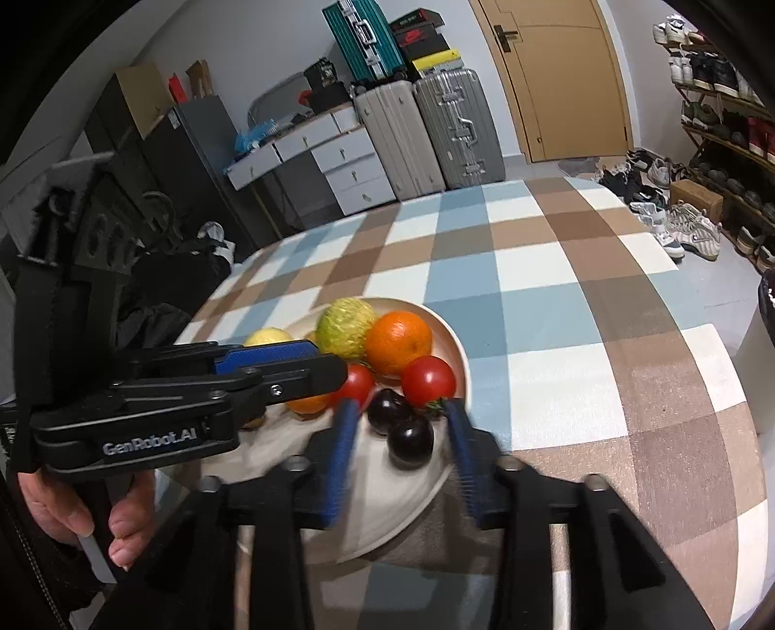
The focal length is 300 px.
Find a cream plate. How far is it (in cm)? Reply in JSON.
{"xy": [386, 497], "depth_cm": 14.0}
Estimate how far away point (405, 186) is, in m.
1.56
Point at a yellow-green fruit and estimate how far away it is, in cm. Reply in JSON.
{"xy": [345, 322], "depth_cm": 19.0}
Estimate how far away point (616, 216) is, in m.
0.25
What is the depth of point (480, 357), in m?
0.19
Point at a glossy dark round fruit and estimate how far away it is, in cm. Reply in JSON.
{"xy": [410, 440], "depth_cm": 13.7}
